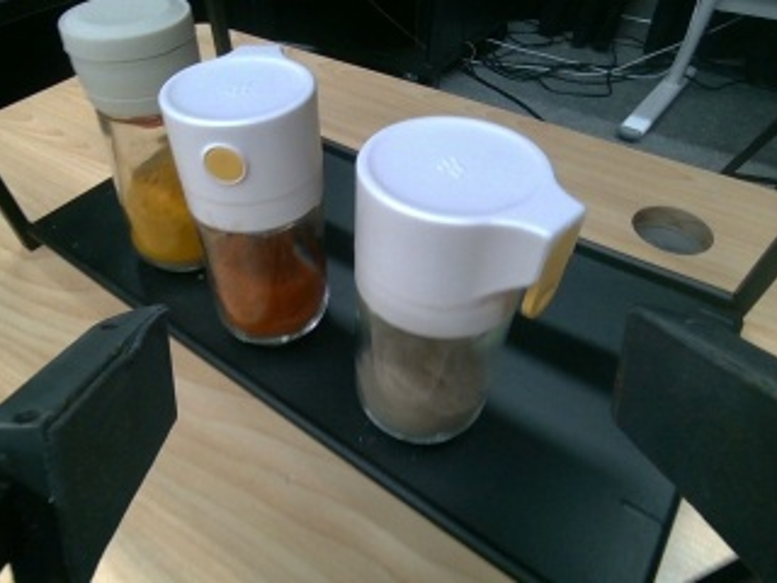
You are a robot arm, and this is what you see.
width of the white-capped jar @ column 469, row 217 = 2.5 inches
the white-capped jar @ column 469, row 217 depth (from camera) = 5.6 inches
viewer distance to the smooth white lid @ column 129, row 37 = 8.5 inches
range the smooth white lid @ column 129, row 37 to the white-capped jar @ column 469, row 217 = 6.5 inches
